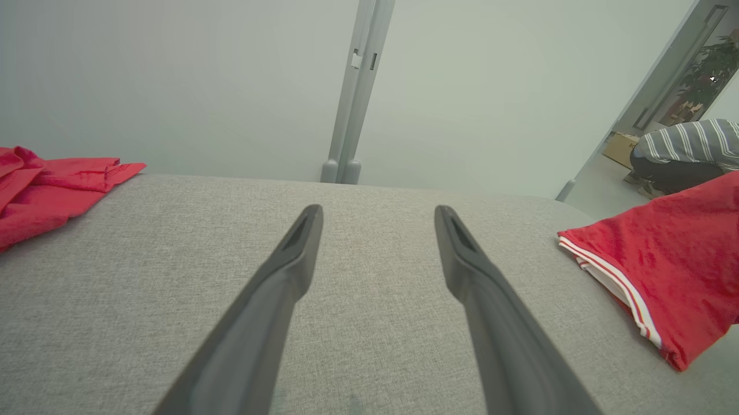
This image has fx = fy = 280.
<question>how far away is the grey post at (358,87) from the camera in this shot
Measure in cm. No need to be exact. Digits only.</question>
<answer>61</answer>
<question>What is the Euclidean distance between the grey post at (358,87) and the spot at (101,107), in cm? No need to be exact. Digits only.</question>
<answer>47</answer>
<question>depth from camera for the spot at (146,127)
Measure in cm. No need to be exact. Digits only.</question>
<answer>51</answer>
<question>distance camera the spot at (472,213)
Measure in cm. No need to be exact. Digits only.</question>
<answer>39</answer>
<question>which is nearer, the spot at (429,40) or the spot at (101,107)</question>
<answer>spot at (101,107)</answer>
<question>Does the spot at (444,106) lie beyond 30 centimeters of the camera? Yes or no?</question>
<answer>Yes</answer>
<question>Is the spot at (209,241) less than 40 centimeters from the camera? Yes or no?</question>
<answer>Yes</answer>
<question>What distance is the spot at (567,80) from the camera at, in cm? No need to be exact. Digits only.</question>
<answer>79</answer>
